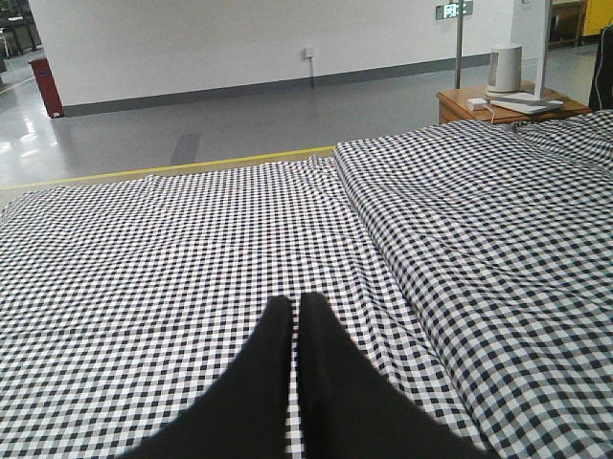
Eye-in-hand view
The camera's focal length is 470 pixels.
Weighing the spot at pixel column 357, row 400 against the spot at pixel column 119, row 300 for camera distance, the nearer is the spot at pixel column 357, row 400.
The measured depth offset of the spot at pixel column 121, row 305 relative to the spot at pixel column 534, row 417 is 37.7 centimeters.
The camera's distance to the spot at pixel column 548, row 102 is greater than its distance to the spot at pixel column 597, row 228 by 90.8 centimeters.
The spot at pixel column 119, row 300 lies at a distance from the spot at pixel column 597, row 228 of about 84.8 centimeters.
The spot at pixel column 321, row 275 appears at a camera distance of 91.2 centimeters.
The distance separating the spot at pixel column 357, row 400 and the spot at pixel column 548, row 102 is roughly 189.8 centimeters.
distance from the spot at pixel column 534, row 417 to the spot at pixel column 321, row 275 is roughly 46.1 centimeters
